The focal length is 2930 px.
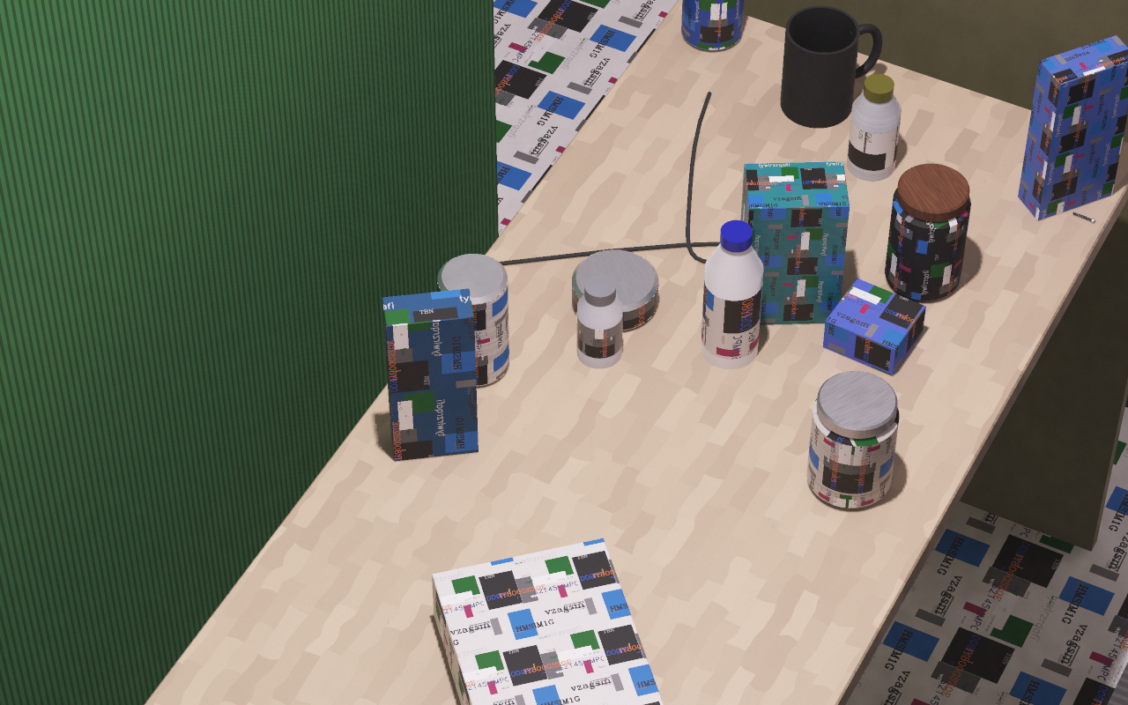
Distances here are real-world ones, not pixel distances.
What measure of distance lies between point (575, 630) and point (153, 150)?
62.1cm

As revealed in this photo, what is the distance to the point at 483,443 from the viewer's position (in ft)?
9.072

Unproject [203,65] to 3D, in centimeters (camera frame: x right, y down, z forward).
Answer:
(-34.2, -27.2, 278.2)

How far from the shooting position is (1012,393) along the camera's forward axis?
2.815m

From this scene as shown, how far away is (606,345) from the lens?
9.209ft

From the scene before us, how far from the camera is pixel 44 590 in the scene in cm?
286.2

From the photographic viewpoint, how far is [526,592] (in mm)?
2568

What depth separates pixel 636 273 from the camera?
286.9 cm

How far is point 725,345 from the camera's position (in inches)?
110.48

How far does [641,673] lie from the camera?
250.9cm

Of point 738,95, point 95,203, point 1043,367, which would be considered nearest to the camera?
point 95,203

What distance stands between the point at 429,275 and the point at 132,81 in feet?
2.857

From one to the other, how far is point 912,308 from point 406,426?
50.8cm

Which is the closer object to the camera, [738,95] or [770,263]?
[770,263]

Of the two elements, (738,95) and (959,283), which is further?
(738,95)

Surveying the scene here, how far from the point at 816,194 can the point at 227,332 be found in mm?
659

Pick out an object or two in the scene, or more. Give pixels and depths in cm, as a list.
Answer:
- bottle (599, 323): 278.4 cm

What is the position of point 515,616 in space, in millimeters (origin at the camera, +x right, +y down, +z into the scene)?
(-42, 230, 2550)
